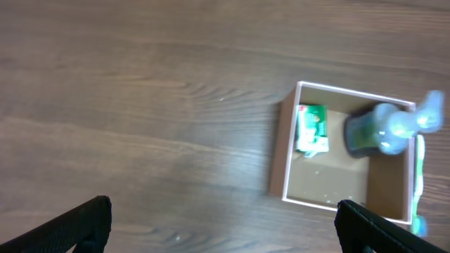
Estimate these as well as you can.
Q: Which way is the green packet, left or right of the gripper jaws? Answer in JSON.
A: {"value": "right"}
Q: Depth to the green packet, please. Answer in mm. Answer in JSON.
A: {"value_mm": 415}
